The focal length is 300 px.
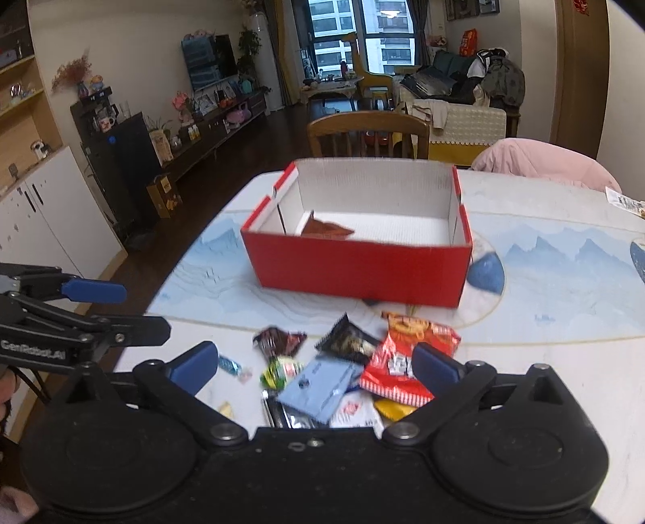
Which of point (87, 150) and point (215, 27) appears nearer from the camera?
point (87, 150)

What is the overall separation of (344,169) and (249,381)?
0.367 metres

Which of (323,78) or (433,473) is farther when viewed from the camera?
(323,78)

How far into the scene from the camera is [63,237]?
4.507 feet

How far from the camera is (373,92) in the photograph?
3.877 metres

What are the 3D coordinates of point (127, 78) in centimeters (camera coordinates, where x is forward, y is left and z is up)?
(189.3, 171.8, 178.5)

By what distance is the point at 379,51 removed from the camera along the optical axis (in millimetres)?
3728

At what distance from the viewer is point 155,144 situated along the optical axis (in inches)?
85.88

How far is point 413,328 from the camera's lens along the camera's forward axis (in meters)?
0.311

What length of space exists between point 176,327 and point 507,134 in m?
2.218

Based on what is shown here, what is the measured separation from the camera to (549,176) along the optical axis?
0.639 m

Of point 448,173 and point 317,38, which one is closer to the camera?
point 448,173

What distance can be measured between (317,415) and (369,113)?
100.9 centimetres

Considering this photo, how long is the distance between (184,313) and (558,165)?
1000mm

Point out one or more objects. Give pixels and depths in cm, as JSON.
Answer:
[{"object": "television", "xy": [207, 60], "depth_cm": 292.4}, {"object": "sofa", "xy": [463, 105], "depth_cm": 158.5}]

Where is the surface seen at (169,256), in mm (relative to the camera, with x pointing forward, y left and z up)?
(1839, 985, 123)

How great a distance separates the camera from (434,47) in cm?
327.6

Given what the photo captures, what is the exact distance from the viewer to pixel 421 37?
3349mm
